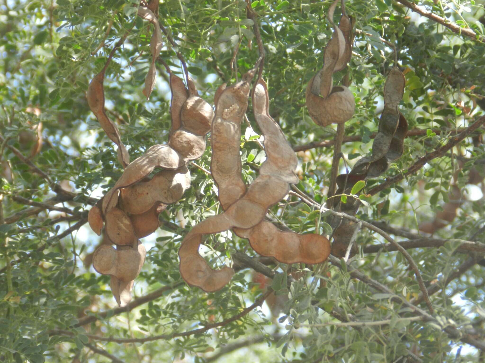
(1) How far does the camera sit from the seed pod seen at (x=372, y=162)? Spell it out.
Solution: forty-eight centimetres
(2) Camera-to-thin twig seen at (x=175, y=335) range? Spell it out.
Solution: fifty-five centimetres
(3) Measured side to side, is the seed pod seen at (x=372, y=162) larger than 3 centimetres? Write 1 for yes and 0 for no.
Solution: 0
